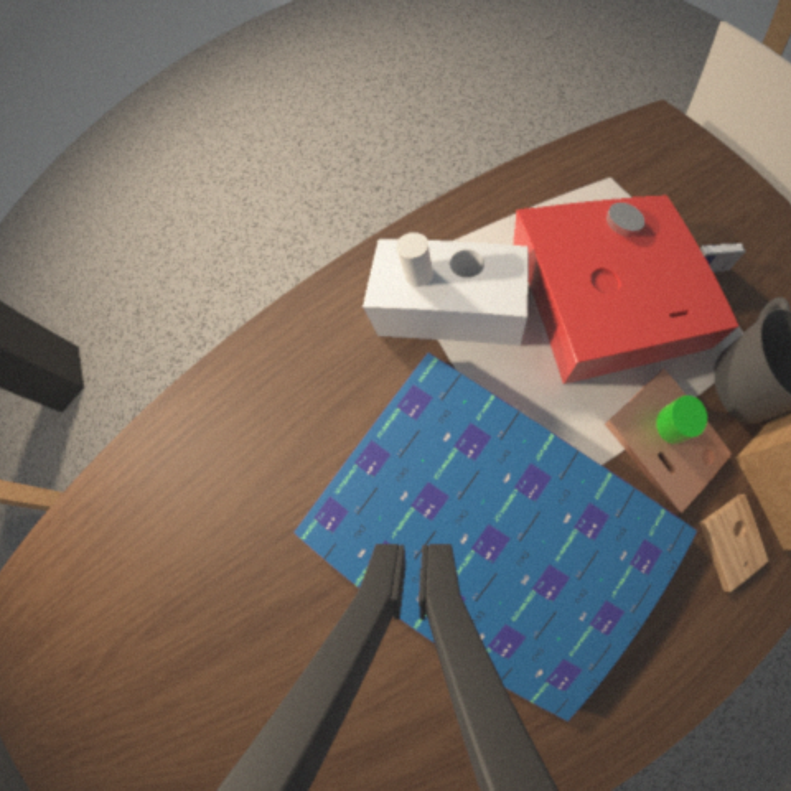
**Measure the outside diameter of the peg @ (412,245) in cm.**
2cm

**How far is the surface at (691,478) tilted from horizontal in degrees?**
0 degrees

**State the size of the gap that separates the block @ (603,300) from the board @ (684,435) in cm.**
1cm

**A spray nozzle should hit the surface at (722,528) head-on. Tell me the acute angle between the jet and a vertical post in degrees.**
0 degrees

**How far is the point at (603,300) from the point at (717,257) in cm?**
16cm

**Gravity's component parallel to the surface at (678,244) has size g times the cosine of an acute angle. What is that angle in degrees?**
90 degrees

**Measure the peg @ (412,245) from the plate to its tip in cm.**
4cm

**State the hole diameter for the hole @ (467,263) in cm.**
3cm

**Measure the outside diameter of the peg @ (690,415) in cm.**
3cm

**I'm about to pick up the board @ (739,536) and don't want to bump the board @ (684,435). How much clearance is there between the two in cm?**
2cm

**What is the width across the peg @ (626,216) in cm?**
3cm

